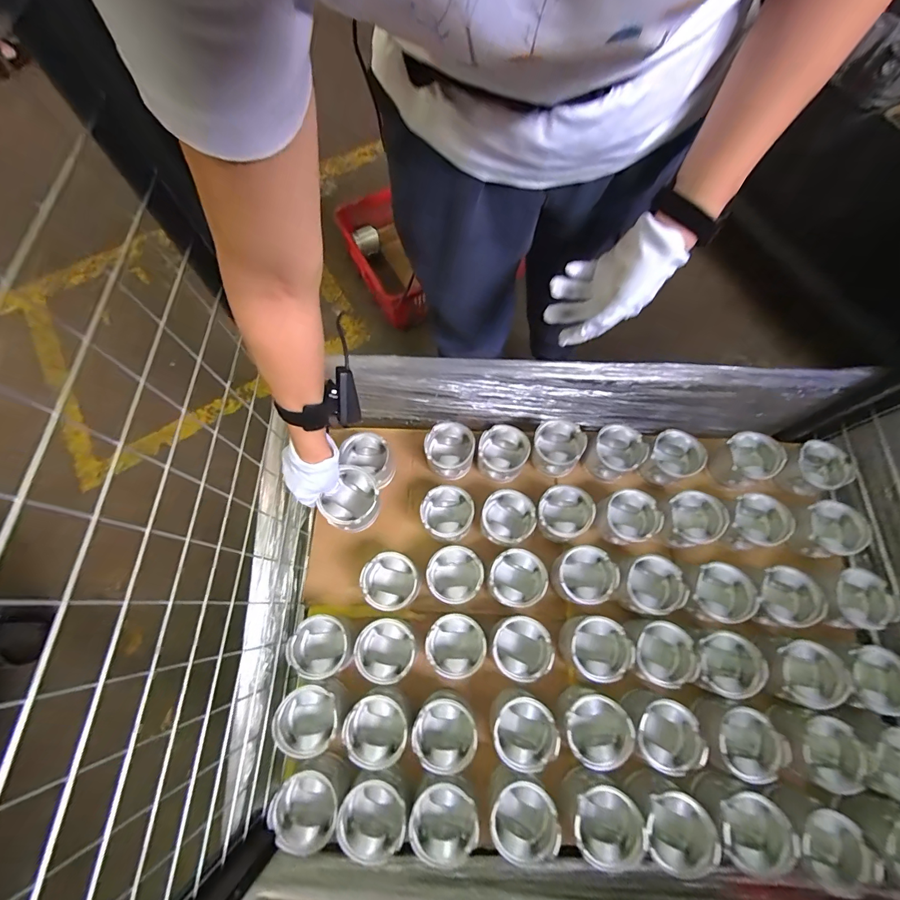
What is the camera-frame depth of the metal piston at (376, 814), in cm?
57.6
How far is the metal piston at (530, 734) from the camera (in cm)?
61.6
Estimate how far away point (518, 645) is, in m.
0.611
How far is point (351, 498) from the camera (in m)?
0.593
